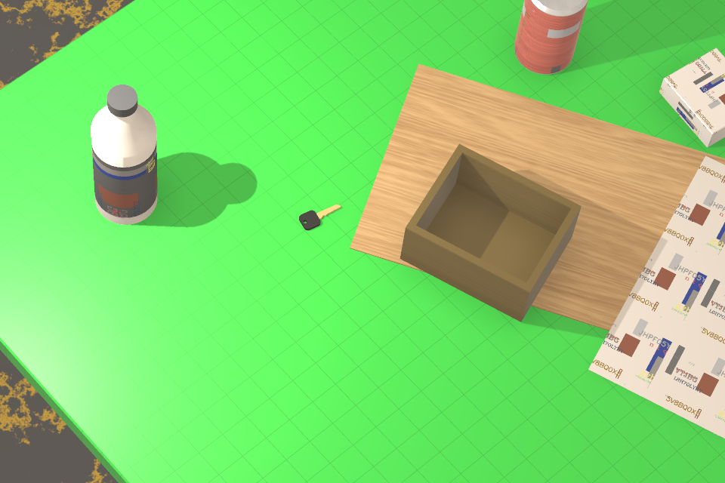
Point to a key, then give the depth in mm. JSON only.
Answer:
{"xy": [315, 217], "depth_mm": 2448}

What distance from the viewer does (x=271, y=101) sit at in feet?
8.257

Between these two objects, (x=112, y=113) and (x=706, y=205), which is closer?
(x=112, y=113)

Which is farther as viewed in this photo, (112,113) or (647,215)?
(647,215)

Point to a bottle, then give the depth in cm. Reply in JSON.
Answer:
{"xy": [124, 158], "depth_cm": 231.2}

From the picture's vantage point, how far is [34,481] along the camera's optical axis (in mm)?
3248

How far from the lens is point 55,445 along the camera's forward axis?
10.751 feet

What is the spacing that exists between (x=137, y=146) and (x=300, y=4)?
356 millimetres

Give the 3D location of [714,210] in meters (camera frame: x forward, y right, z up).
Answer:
(2.488, 0.377, 0.034)

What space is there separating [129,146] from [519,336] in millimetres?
448

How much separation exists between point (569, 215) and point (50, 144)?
0.557 metres

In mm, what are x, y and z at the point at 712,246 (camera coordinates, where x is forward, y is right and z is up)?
(2466, 372, -5)

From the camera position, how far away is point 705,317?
7.955 ft

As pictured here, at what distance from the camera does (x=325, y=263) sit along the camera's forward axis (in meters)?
2.426

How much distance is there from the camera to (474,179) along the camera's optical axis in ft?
8.043

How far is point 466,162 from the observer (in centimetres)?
243.4

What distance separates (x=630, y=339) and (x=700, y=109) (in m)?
0.281

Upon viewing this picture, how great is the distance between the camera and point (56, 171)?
2456mm
